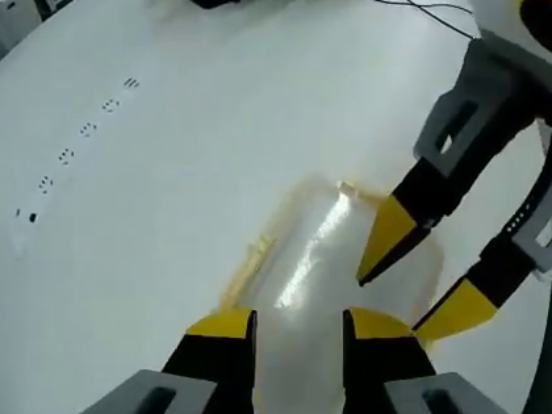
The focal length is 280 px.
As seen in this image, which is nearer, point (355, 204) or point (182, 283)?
point (182, 283)

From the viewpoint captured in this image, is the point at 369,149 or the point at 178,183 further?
the point at 369,149

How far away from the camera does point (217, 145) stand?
269 millimetres

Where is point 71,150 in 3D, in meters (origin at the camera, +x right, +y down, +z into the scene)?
(-0.247, -0.060, 0.262)

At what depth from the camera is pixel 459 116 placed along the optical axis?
0.313 feet

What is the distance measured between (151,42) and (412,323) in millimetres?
493

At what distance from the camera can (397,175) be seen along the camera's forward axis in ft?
0.861

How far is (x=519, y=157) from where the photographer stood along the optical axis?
28.6 centimetres

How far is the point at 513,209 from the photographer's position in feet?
0.820

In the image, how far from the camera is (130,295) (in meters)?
0.206

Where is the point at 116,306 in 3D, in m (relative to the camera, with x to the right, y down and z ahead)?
(-0.138, 0.088, 0.200)

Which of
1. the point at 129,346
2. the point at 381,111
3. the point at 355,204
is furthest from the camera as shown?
the point at 381,111

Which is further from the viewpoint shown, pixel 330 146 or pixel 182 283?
pixel 330 146

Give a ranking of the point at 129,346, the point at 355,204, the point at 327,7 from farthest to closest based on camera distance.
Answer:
the point at 327,7 → the point at 355,204 → the point at 129,346

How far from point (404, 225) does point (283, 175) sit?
155 mm

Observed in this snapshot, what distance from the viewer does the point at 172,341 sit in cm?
19.4

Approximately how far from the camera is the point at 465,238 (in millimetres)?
235

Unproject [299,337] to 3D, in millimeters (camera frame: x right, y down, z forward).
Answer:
(16, 102, 200)

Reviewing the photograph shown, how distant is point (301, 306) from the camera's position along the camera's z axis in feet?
0.688

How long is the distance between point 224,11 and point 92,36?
10.49 inches

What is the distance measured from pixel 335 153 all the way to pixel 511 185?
247mm

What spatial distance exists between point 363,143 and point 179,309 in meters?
0.237

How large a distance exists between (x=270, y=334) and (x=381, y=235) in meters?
0.127
